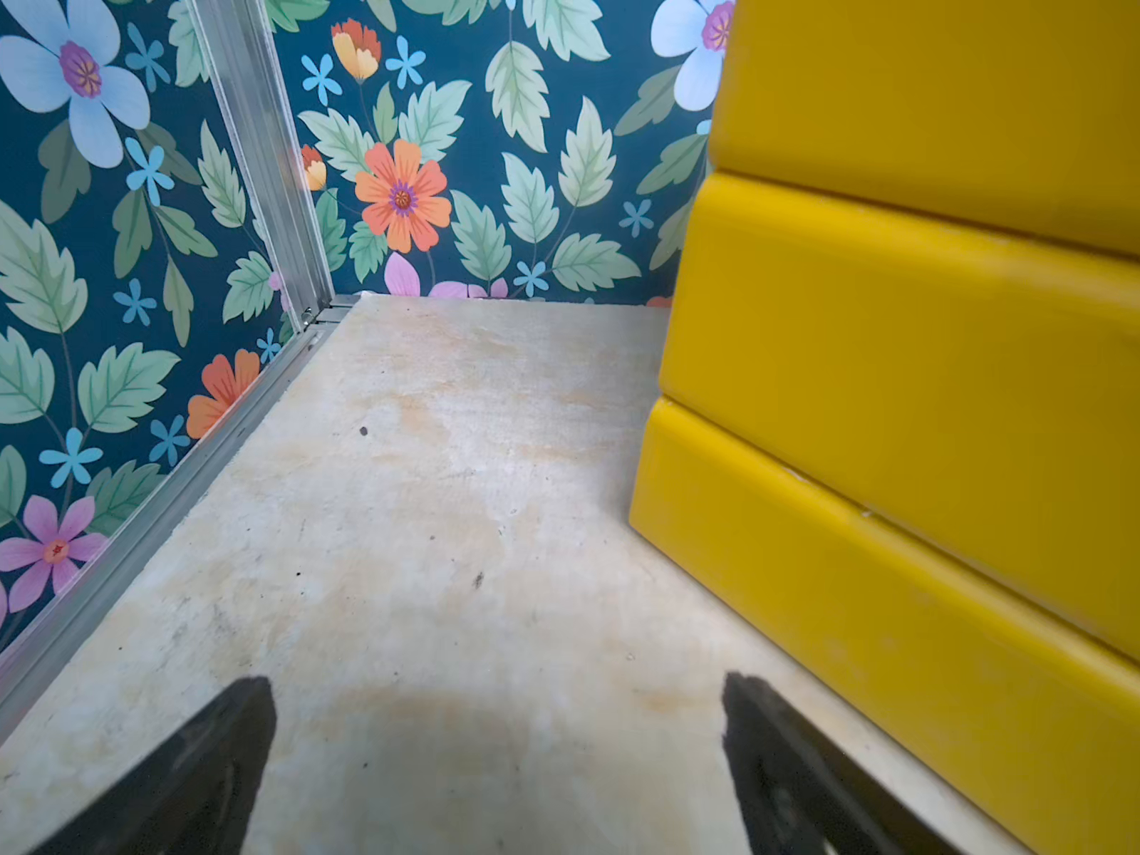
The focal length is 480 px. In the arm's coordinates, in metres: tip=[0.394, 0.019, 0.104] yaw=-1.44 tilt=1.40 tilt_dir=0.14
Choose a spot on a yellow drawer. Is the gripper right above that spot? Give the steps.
Yellow drawer: at (1014, 705)
Going straight down, the gripper lands at: (513, 852)
Error right in the picture ≈ 0.139 m
Error up in the picture ≈ 0.017 m
Picture right, in the arm's axes = (cos(yaw), sin(yaw)) = (cos(-1.44), sin(-1.44)) = (0.130, -0.991)
Picture up, in the arm's axes = (-sin(yaw), cos(yaw)) = (0.991, 0.130)
Move = error right · picture right + error up · picture up = 0.139 · (0.130, -0.991) + 0.017 · (0.991, 0.130) = (0.035, -0.136) m
Goal = tip + move = (0.394, 0.019) + (0.035, -0.136) = (0.429, -0.117) m
Distance to move = √(0.035² + (-0.136)²) = 0.140 m
Lined up (within 0.02 m)? 0.140 ≥ 0.02, so no
